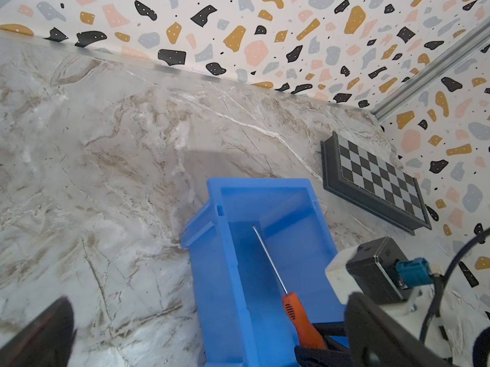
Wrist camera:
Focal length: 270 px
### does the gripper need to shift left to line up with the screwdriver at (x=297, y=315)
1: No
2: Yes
1: No

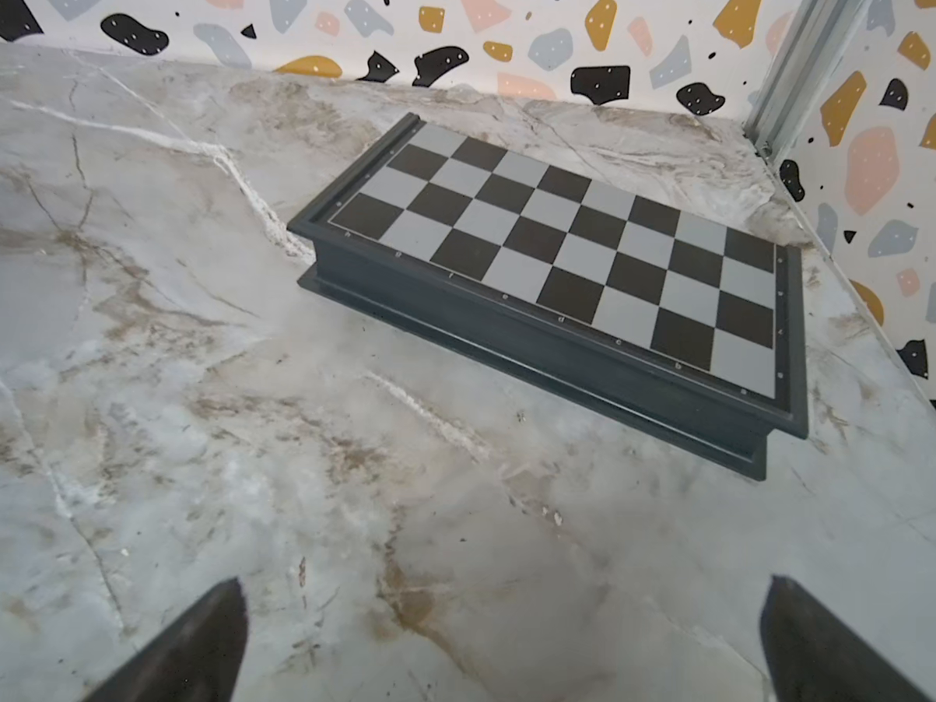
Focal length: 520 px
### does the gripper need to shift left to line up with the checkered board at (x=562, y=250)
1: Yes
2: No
2: No

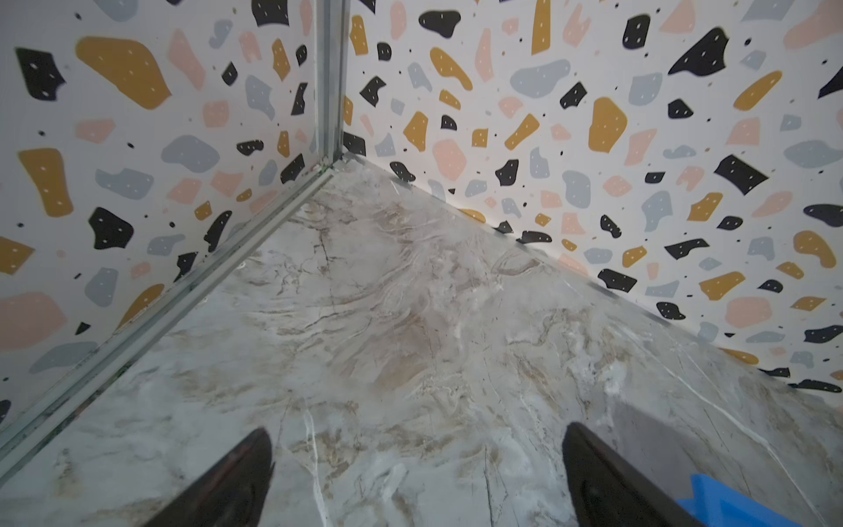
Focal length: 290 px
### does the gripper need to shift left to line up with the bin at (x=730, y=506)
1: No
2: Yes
1: No

